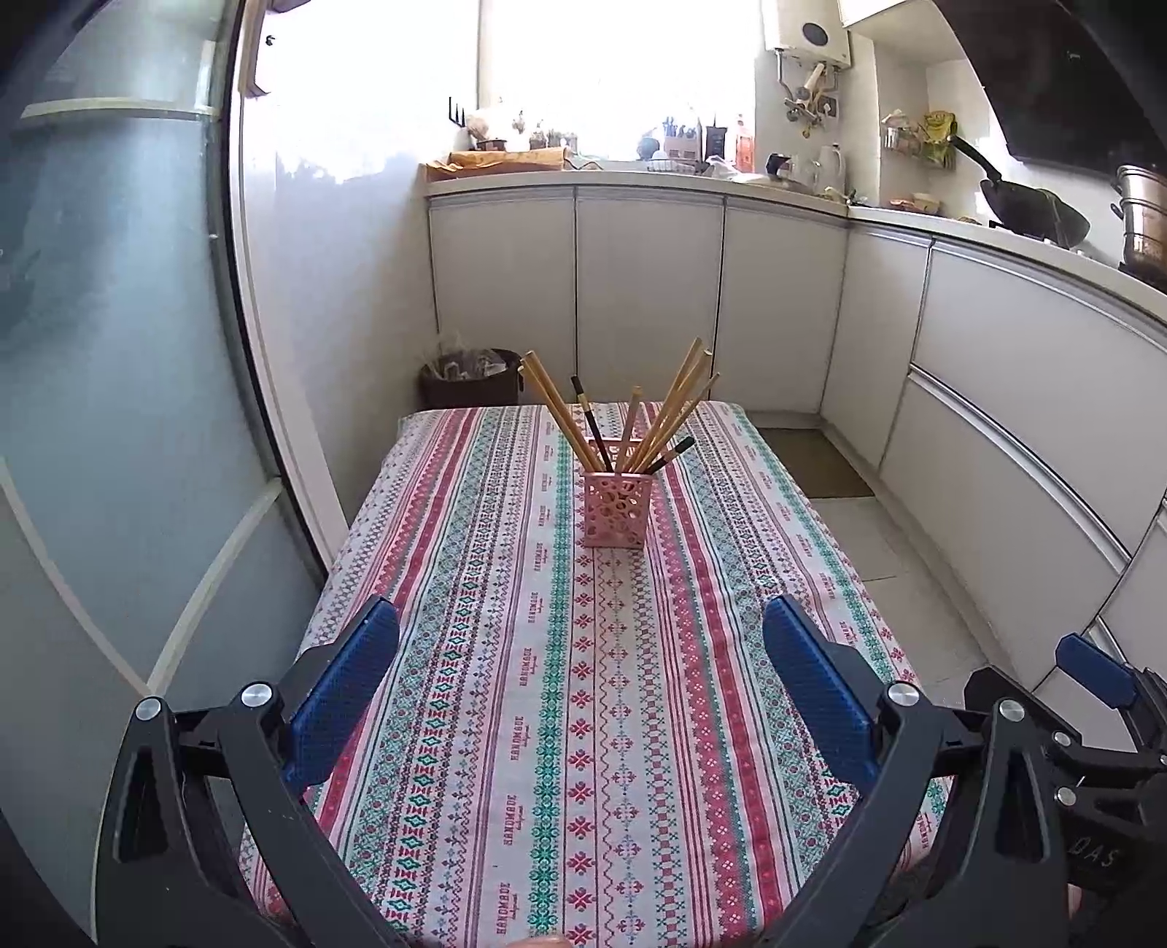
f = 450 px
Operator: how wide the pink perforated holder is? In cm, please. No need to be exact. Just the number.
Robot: 7
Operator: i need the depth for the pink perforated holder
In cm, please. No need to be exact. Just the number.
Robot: 46
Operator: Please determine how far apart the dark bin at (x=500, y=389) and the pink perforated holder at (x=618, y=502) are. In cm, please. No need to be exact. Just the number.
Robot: 67
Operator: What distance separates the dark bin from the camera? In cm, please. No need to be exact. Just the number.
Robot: 105
